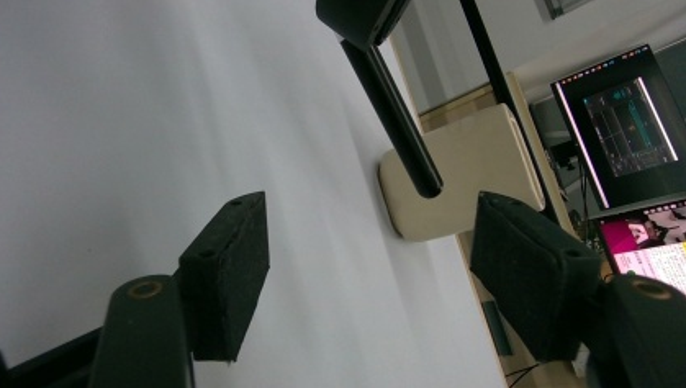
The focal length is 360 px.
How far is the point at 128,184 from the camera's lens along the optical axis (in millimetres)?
123

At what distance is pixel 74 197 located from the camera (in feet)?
0.35

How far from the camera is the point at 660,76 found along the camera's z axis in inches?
54.63

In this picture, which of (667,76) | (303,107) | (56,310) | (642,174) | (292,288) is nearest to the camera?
(56,310)

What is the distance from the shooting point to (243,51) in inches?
7.92

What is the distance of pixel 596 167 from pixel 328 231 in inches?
66.71

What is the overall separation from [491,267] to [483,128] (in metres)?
0.18

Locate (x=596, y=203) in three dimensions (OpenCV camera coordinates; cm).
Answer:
(110.0, 4.3, 153.5)

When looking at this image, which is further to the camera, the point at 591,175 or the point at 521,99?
the point at 591,175

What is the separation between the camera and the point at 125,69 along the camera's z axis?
0.14 meters

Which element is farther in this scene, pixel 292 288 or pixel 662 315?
pixel 292 288

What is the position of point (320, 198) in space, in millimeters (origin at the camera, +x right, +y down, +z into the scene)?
(-14, 3, 218)

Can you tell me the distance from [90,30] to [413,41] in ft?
4.99

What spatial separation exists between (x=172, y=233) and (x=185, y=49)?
9.0 centimetres

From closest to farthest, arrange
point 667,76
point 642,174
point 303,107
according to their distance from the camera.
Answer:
point 303,107, point 642,174, point 667,76

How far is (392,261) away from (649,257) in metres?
1.64

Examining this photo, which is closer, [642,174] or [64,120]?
[64,120]

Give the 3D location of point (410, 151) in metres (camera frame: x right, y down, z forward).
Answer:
(0.028, -0.017, 0.146)

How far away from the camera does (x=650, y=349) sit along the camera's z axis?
0.160ft

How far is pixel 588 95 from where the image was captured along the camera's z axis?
1.51 metres

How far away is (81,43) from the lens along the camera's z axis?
0.410 feet

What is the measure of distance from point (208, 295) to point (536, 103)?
205.5 cm

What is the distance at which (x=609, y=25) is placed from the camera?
1.15m
